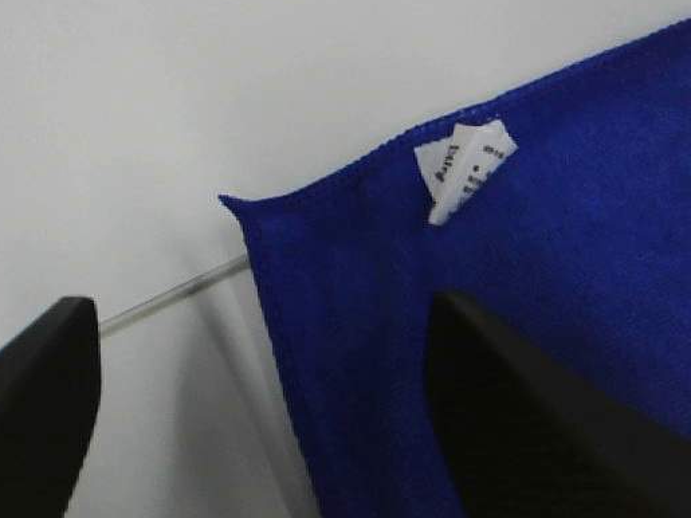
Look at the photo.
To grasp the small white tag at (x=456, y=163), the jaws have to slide right.
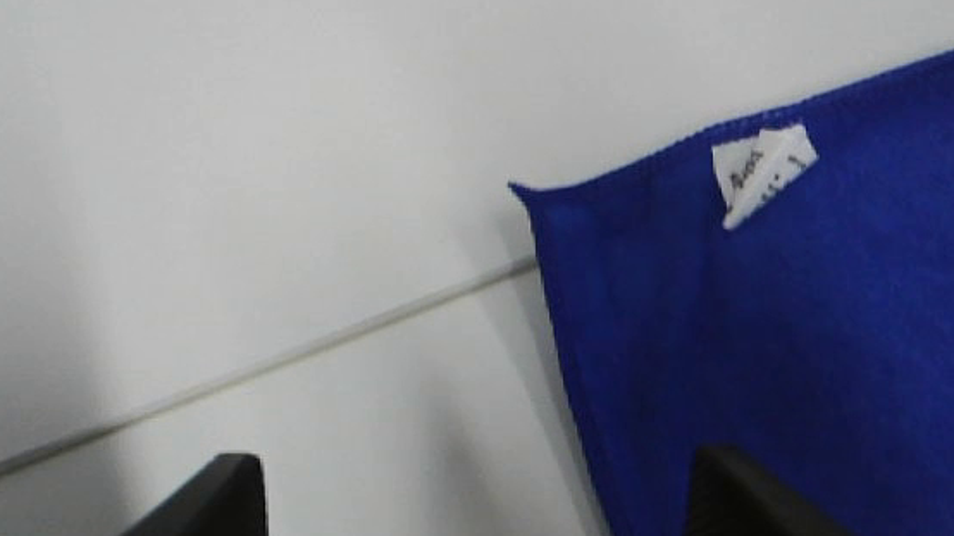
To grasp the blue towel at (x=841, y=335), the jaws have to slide right.
